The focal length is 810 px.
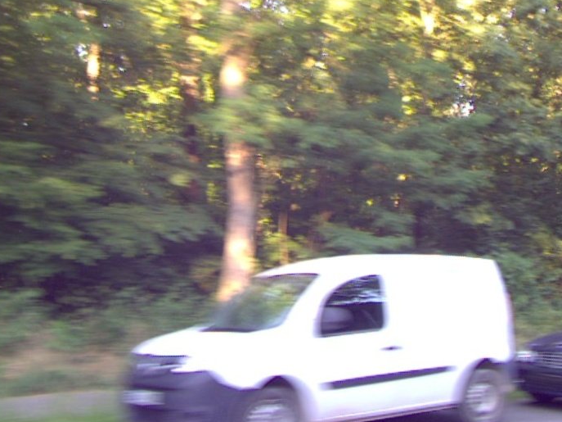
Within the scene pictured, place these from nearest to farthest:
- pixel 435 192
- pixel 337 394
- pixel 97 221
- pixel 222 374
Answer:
pixel 222 374 → pixel 337 394 → pixel 97 221 → pixel 435 192

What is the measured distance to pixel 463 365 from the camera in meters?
8.51

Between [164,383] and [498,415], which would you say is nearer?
[164,383]

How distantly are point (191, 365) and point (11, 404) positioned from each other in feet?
8.81

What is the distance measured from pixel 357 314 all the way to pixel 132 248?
27.3ft

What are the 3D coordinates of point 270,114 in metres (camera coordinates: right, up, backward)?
(-0.21, 1.71, -15.08)

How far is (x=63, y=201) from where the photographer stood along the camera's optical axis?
15.3 m

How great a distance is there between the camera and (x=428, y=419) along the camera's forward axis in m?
8.89

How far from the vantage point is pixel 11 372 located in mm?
11045

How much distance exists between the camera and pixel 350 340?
7.55 metres

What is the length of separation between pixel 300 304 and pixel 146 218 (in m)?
7.59

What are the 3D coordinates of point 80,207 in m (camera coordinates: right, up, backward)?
(-3.49, 0.06, -13.95)

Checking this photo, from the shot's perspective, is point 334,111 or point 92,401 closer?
point 92,401

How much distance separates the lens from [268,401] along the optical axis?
7.06 m

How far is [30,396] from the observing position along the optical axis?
10.5 metres

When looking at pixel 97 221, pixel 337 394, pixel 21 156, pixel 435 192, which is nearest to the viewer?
pixel 337 394

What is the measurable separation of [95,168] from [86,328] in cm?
303

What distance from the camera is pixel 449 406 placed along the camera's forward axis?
8.41 m

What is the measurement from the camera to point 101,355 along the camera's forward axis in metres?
12.7

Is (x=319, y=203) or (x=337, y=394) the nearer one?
(x=337, y=394)

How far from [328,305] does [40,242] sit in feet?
24.0

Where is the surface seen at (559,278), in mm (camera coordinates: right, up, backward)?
(7677, -1804, -22413)

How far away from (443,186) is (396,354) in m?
13.2
